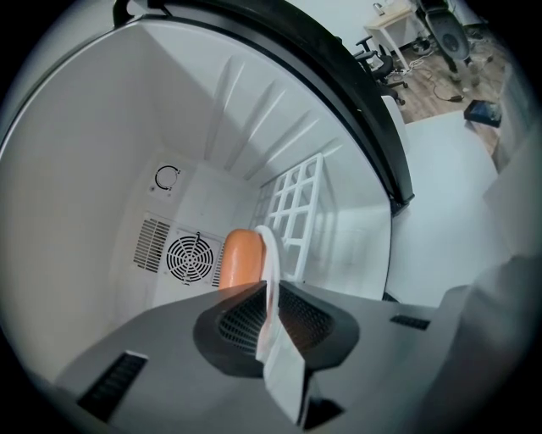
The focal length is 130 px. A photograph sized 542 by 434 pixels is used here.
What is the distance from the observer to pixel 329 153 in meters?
0.14

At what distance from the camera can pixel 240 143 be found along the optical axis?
15.7cm

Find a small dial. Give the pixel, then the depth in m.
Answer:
[168, 178], 0.187 m

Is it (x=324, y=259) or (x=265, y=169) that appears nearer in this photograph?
(x=265, y=169)

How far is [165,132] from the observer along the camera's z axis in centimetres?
14.4

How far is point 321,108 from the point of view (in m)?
0.09

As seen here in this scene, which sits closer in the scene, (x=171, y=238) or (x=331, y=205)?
(x=171, y=238)

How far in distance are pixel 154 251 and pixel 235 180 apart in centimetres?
19.9

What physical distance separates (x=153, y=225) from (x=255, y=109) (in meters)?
0.23

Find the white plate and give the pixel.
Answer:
[273, 253]

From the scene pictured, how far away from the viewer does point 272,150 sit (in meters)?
0.16

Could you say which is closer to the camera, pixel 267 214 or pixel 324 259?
pixel 267 214

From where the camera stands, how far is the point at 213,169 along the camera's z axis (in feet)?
0.74

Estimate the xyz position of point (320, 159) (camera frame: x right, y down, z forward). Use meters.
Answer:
(0.057, -0.067, 0.138)

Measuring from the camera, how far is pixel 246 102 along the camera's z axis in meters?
0.10

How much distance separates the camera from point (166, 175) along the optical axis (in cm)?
18.5

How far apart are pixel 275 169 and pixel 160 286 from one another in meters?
0.28

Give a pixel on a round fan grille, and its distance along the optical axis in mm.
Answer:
(188, 259), 192 mm

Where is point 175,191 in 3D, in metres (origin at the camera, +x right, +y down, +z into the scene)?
(-0.171, -0.045, 0.194)

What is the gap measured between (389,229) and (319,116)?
0.21 m
